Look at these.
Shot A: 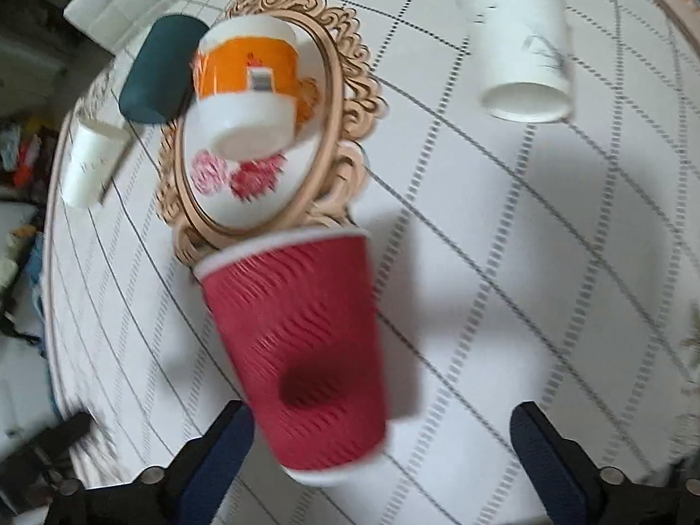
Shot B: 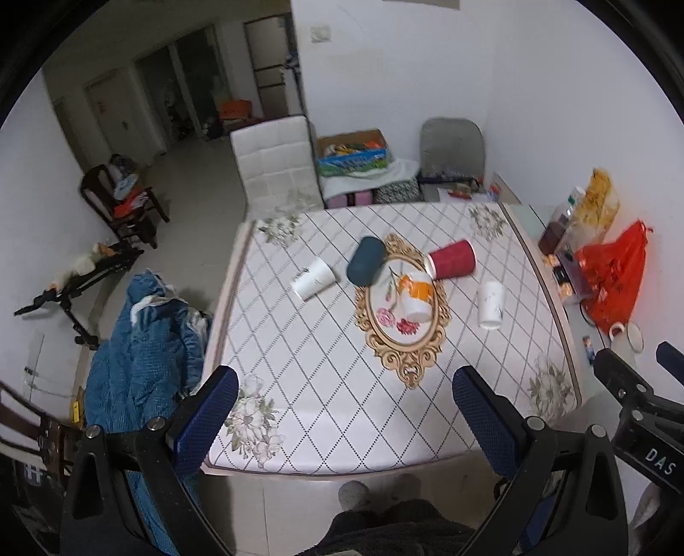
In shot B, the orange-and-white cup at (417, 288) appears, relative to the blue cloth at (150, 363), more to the right.
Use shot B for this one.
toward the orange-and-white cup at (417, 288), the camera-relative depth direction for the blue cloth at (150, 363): closer
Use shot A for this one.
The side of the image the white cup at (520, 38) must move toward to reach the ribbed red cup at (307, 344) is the left.
